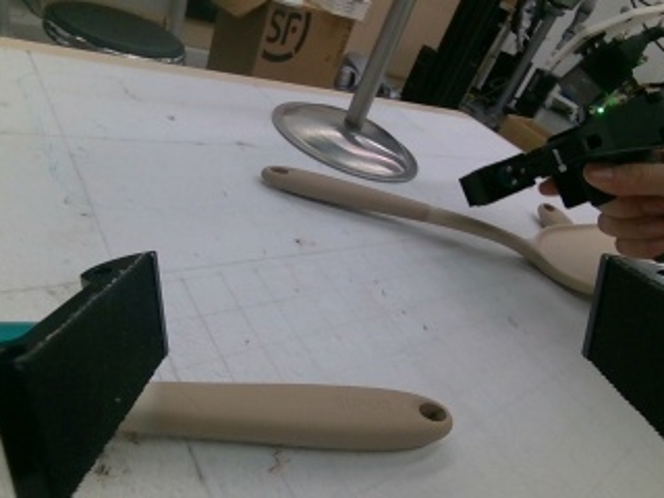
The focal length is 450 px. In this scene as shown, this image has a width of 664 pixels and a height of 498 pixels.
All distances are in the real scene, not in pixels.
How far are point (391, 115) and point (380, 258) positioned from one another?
0.319 m

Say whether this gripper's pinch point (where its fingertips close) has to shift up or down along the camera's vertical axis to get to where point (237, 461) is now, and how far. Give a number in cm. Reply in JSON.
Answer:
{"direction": "down", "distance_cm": 6.7}

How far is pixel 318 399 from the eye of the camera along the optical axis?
0.553 feet

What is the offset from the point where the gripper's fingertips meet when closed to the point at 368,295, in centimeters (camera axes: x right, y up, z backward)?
(1.2, -1.9, -14.4)

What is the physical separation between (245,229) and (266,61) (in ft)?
5.323

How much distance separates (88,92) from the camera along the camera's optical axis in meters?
0.324

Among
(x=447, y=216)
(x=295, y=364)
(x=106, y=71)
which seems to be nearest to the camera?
(x=295, y=364)

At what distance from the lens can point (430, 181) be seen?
1.419 ft

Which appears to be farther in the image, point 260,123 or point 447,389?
point 260,123

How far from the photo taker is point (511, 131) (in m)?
2.218

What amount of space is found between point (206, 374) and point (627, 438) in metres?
0.225

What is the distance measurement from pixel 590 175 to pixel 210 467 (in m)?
0.274

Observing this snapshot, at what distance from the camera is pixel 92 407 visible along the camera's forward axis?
0.228 feet

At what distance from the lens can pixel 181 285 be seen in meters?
0.211

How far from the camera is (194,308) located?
8.00 inches

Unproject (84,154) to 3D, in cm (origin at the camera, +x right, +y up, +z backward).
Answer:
(-14.7, 5.6, -26.4)

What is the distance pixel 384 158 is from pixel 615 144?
7.45 inches

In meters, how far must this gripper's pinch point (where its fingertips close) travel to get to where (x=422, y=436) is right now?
0.098

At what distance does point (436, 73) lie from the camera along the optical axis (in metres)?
2.359

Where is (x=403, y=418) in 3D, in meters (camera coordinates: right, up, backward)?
(0.028, -0.067, -0.178)

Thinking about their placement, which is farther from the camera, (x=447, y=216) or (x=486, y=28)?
(x=486, y=28)

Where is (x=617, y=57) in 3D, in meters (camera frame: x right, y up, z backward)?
(0.180, 0.121, -0.282)

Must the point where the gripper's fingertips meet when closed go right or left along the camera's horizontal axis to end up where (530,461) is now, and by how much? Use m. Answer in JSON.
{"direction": "right", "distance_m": 0.081}

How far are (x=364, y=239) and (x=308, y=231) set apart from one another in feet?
0.132

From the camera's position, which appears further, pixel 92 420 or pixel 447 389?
pixel 447 389

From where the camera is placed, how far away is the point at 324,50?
74.18 inches

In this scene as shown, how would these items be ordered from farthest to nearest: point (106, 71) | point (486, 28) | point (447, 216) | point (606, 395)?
point (486, 28)
point (106, 71)
point (447, 216)
point (606, 395)
